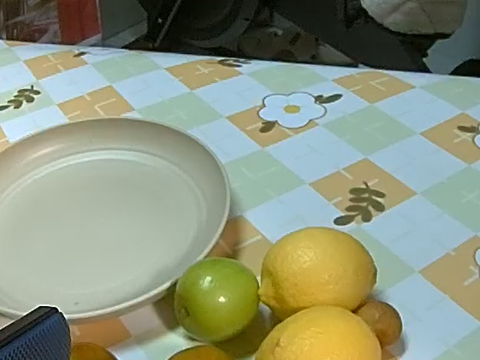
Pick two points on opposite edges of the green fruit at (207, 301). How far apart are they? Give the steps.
Actual size ~ 4.7 cm
Endpoints: (173, 301), (259, 301)
Size in pixels = 259 - 173 = 86 px
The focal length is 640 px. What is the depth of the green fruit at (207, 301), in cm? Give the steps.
Distance from the camera = focal length * actual size / size in pixels = 640 * 4.7 / 86 = 35.0 cm
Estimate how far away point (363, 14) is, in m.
1.197
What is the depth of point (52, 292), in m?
0.376
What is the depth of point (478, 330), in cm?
35.2
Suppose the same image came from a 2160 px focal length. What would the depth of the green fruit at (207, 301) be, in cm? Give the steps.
Distance from the camera = focal length * actual size / size in pixels = 2160 * 4.7 / 86 = 118.0 cm
